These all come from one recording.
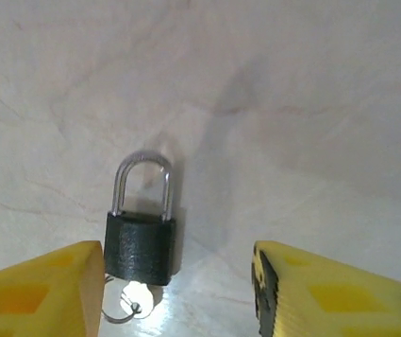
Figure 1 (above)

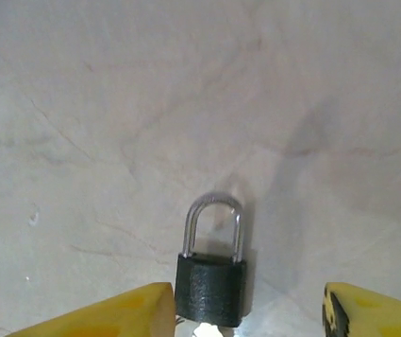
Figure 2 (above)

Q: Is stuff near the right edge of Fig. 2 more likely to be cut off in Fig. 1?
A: no
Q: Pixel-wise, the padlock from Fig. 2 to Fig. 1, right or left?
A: left
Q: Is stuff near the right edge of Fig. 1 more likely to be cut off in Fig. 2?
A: yes
